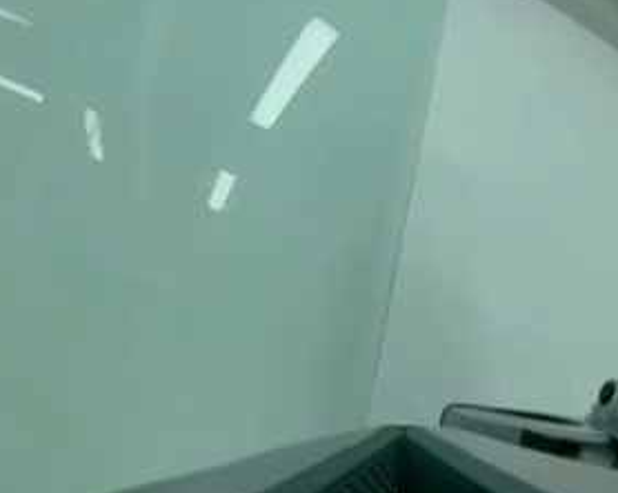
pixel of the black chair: Not found
camera distance the surface at (101, 169) minus the surface at (516, 349) (centimetres): 10
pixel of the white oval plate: No white oval plate in view
